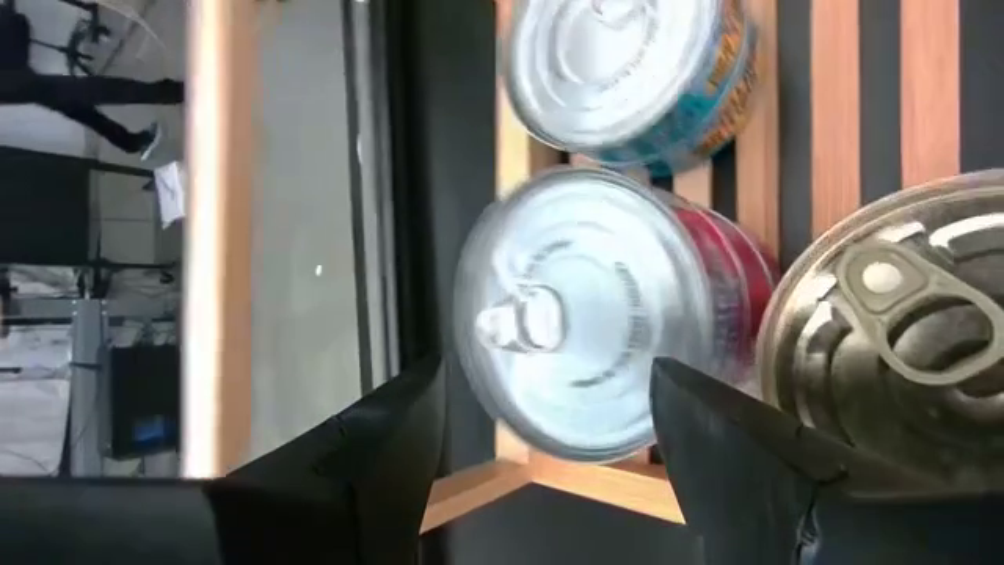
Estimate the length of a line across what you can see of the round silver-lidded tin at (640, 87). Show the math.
Physical size: about 9.3 cm
Opposite edges: (507, 87), (752, 87)
Size in pixels = 752 - 507 = 245 px
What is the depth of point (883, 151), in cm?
17.9
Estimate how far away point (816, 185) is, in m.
0.191
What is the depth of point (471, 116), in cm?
31.0
